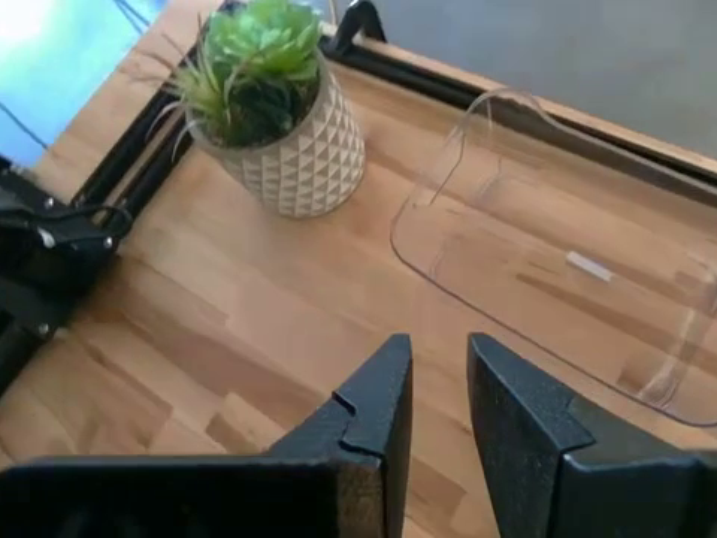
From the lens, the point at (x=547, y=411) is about 6.7 centimeters away.
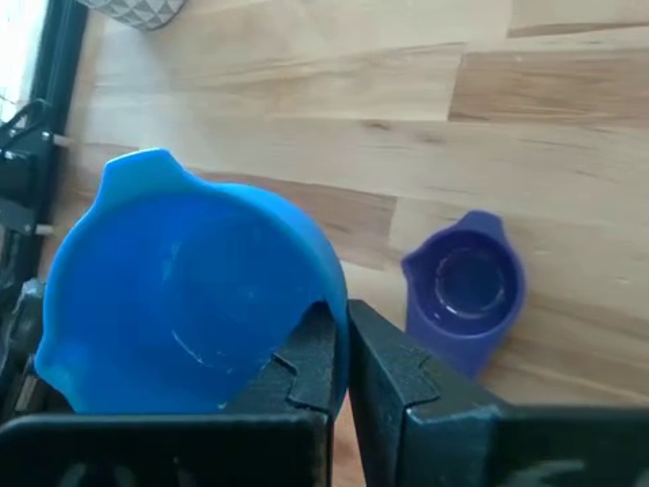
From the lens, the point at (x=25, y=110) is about 49.6 centimeters away.
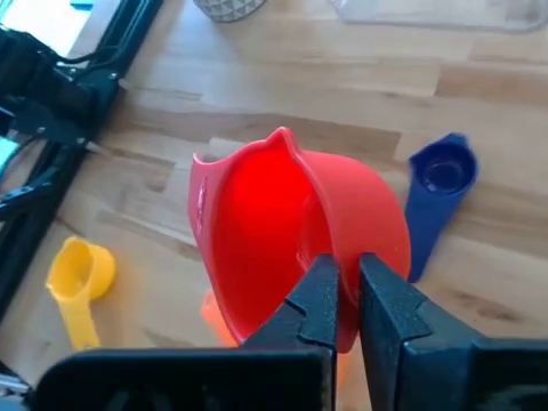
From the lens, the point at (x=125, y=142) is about 55.1 centimeters away.
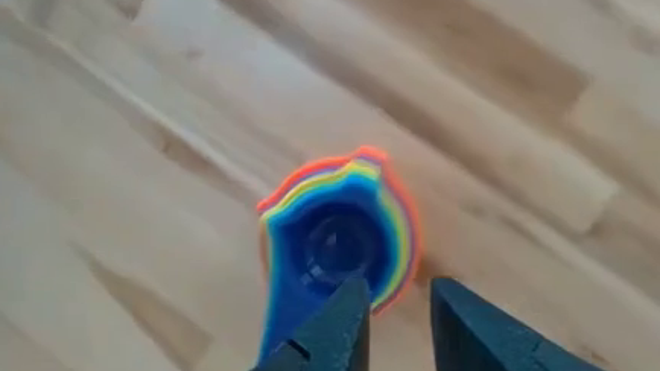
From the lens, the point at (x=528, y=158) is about 29.4 centimeters away.
